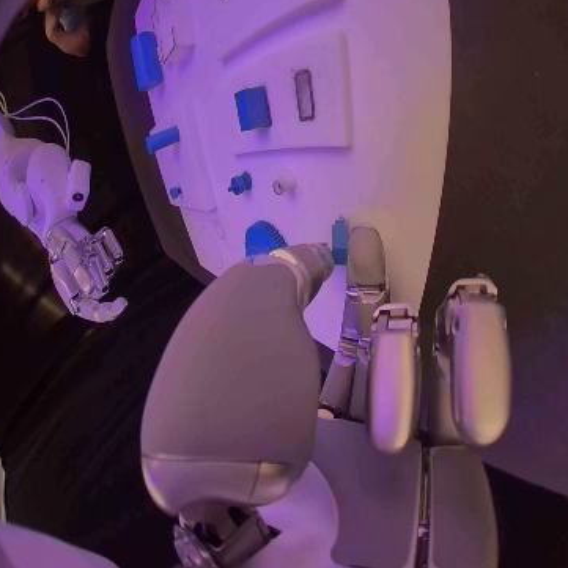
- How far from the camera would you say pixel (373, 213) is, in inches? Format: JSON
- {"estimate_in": 5.0}
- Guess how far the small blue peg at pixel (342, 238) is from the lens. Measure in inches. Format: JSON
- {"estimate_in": 5.5}
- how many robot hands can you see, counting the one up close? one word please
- two
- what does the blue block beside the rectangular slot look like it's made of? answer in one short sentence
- it looks like it's made of plastic.
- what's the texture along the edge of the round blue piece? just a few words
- ridged, with small teeth
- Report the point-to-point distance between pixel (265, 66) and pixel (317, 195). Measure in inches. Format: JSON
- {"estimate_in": 3.2}
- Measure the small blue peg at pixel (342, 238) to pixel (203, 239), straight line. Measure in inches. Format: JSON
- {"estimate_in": 10.7}
